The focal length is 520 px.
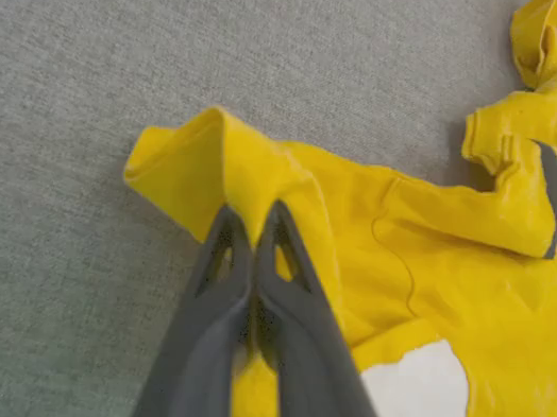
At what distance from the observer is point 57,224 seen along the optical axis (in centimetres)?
12.2

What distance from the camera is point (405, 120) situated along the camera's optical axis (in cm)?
19.8

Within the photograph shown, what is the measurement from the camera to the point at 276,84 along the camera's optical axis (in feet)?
0.552

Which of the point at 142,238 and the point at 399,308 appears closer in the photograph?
the point at 142,238

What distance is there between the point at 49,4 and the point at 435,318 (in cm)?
15.2

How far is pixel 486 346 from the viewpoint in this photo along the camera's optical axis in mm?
190

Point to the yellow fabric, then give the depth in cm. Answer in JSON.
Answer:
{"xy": [512, 366], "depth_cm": 19.3}

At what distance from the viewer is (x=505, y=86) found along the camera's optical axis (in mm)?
246

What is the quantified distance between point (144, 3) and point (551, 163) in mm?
140

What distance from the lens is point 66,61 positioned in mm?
131

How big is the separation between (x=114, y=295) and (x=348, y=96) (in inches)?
4.22

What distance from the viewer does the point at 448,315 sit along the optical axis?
0.180 metres

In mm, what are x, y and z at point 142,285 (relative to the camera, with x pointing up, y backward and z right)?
(-20, -131, -35)

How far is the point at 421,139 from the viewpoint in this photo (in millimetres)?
200

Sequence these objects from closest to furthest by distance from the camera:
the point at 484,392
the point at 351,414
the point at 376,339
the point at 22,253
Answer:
the point at 351,414, the point at 22,253, the point at 376,339, the point at 484,392

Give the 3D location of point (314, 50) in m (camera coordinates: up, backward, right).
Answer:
(0.056, -0.182, 0.012)

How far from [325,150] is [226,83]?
0.040 meters

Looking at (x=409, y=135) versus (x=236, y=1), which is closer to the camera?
(x=236, y=1)
